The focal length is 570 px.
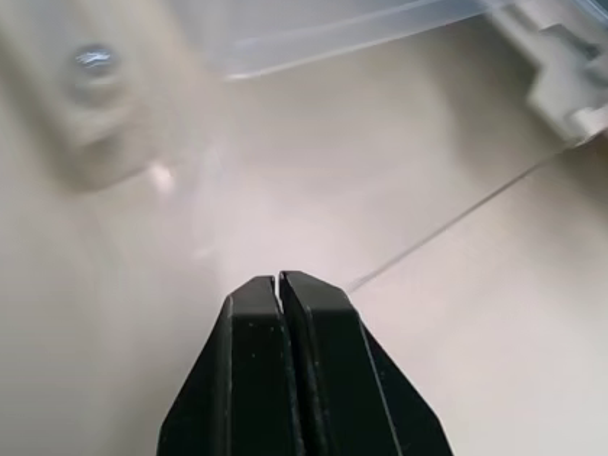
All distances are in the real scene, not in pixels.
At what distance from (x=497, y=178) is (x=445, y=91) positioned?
0.108 feet

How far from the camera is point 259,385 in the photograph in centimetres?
6.3

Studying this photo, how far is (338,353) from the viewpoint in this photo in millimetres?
67

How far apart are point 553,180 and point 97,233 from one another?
0.14m

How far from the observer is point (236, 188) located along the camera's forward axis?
0.477 ft

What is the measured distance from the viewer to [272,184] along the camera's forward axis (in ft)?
0.49

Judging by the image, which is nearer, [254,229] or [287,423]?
[287,423]

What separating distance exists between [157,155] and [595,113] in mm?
118

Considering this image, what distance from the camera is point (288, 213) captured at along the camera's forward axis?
14.7cm

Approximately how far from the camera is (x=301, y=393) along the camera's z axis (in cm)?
6.4

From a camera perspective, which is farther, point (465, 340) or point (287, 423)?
point (465, 340)

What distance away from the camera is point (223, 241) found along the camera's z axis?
0.450 ft

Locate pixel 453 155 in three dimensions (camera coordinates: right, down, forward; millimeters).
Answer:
(45, -22, 178)

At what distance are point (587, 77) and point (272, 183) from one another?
0.10 meters

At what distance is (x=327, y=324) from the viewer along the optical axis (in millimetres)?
72

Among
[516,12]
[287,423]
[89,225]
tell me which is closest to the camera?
[287,423]

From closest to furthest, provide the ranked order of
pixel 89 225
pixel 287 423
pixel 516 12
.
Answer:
pixel 287 423, pixel 89 225, pixel 516 12

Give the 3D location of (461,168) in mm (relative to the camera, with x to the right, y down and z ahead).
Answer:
(47, -18, 176)

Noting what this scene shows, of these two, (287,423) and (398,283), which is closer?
(287,423)

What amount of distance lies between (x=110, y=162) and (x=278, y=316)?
8.2cm

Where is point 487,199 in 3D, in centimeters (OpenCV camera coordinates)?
(5.4, -0.9, 17.4)

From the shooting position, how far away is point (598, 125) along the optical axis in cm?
16.1

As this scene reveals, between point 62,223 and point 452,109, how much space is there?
0.12 m
